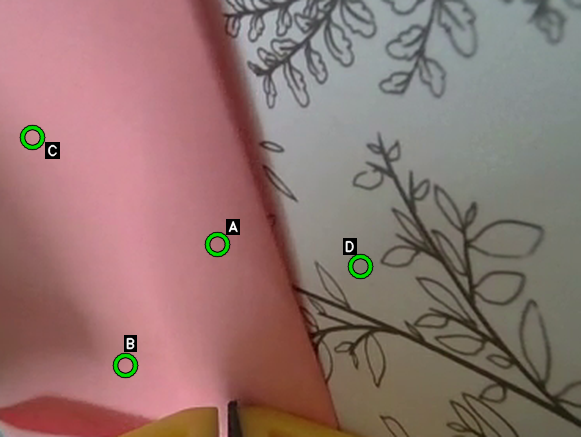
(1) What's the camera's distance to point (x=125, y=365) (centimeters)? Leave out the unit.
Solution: 10.3
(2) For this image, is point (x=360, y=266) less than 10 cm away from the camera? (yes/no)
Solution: yes
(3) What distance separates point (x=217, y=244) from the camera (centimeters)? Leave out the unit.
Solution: 7.9
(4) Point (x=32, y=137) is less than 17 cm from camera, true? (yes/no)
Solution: yes
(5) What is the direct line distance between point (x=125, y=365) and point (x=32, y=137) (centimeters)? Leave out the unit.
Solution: 4.1
